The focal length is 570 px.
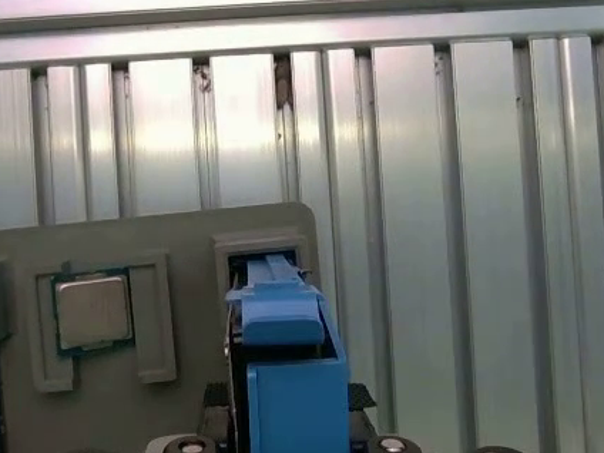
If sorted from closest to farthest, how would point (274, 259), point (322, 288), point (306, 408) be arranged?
1. point (306, 408)
2. point (274, 259)
3. point (322, 288)

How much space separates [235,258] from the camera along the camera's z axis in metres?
0.237

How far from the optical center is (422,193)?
288mm

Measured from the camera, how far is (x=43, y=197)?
0.267 metres

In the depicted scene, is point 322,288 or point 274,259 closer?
point 274,259

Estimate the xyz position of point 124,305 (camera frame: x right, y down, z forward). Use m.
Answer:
(-0.081, 0.036, 0.255)

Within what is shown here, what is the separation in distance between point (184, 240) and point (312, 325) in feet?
0.492

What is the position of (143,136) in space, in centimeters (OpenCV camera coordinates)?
(-7.8, -4.4, 27.0)

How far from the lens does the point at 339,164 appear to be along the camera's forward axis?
282mm

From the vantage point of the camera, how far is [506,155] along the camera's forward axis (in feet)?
0.958

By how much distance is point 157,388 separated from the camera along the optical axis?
264 mm

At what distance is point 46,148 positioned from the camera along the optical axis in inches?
10.50

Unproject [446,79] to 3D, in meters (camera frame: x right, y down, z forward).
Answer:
(0.073, -0.075, 0.290)

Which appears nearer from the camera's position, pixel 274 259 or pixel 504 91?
pixel 274 259

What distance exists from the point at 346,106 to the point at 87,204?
0.137 metres

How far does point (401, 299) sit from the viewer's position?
0.945 feet

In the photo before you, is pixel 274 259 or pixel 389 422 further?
pixel 389 422

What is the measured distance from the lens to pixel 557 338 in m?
0.298

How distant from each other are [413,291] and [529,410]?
0.273 feet

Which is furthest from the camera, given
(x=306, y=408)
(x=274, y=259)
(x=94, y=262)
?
(x=94, y=262)

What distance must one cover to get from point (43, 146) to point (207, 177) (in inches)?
3.26

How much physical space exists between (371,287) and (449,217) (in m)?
0.053

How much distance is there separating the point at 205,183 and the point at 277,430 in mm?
173
